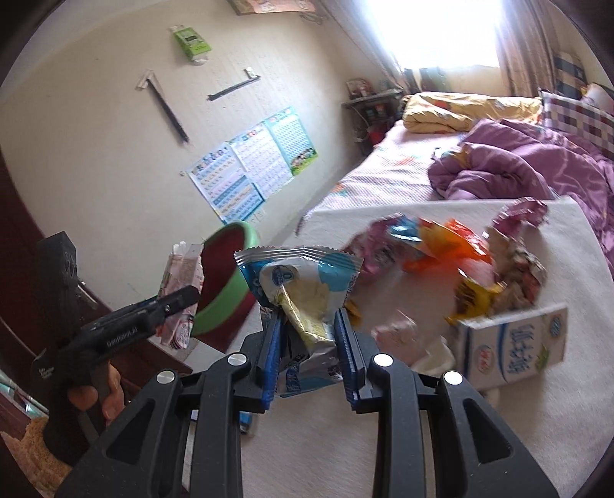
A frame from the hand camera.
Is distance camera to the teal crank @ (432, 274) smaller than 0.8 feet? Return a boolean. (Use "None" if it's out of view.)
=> None
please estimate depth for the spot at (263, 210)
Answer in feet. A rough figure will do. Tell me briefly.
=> Around 6 feet.
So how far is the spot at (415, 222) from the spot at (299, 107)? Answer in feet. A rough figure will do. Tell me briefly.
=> ~7 feet
